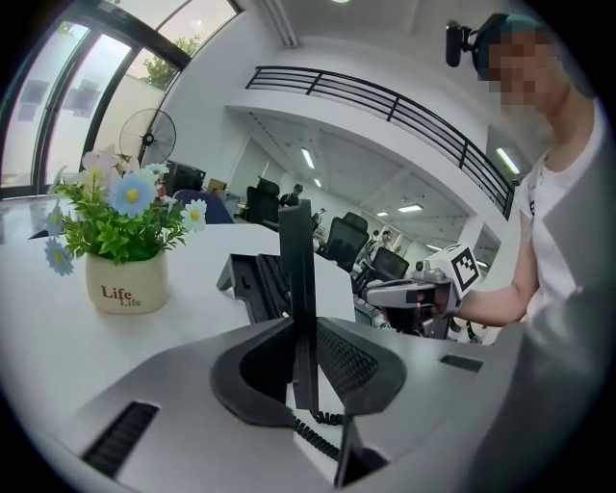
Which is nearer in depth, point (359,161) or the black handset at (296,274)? The black handset at (296,274), I think.
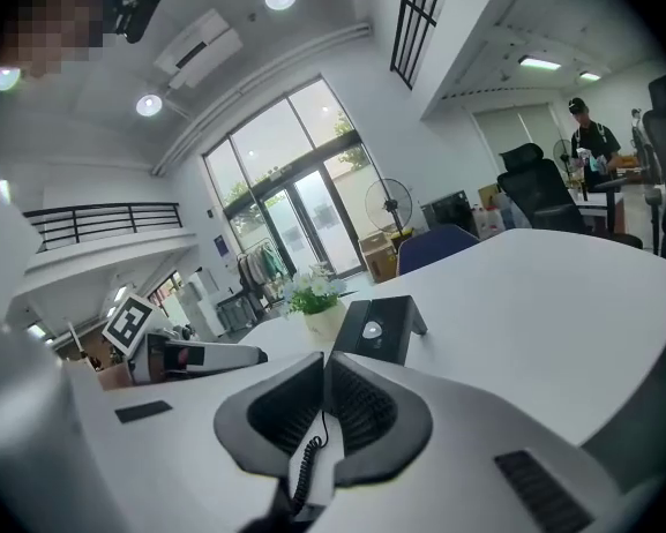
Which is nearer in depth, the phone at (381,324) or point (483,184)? The phone at (381,324), I think.
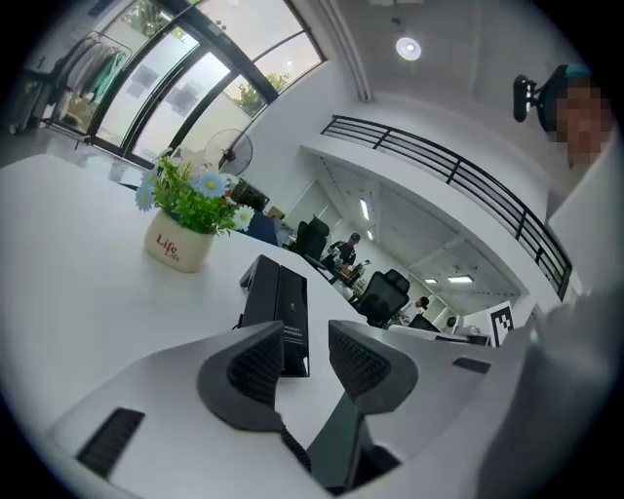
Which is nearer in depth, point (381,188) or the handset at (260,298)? The handset at (260,298), I think.
